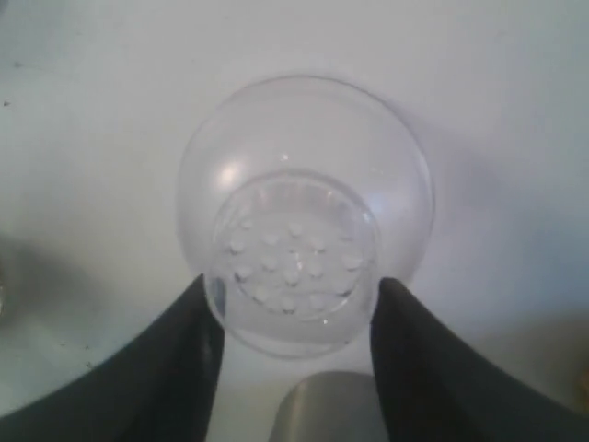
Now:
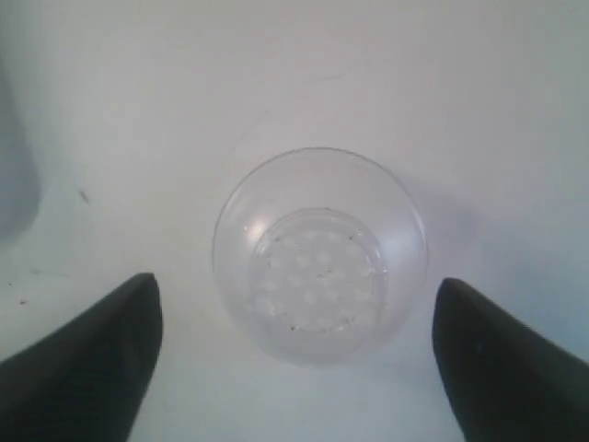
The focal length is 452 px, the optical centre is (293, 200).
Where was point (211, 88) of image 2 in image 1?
out of view
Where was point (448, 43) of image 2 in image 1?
out of view
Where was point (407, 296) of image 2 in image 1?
[482, 128]
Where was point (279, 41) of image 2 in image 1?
out of view
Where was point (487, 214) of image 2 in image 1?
out of view
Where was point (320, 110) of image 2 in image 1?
out of view
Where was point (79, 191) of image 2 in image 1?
out of view
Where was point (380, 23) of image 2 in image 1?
out of view
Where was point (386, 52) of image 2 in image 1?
out of view
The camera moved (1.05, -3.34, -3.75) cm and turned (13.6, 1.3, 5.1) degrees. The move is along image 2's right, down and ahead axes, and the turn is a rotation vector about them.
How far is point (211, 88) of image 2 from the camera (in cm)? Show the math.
In image 1: out of view, so can't triangulate
Depth ≈ 19.8 cm
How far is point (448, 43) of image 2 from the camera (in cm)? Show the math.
In image 1: out of view, so can't triangulate
Depth ≈ 19.0 cm
